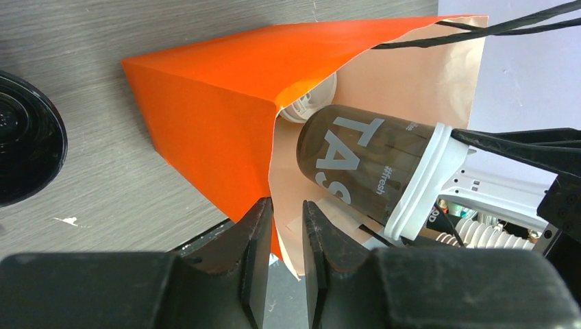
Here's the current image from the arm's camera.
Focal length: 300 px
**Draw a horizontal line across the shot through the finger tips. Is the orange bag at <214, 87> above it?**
yes

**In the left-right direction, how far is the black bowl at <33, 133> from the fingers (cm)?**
22.2 left

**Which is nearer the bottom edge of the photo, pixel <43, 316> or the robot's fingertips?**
pixel <43, 316>

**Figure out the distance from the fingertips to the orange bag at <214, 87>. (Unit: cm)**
7.4

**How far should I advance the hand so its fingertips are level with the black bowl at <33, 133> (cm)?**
10.4

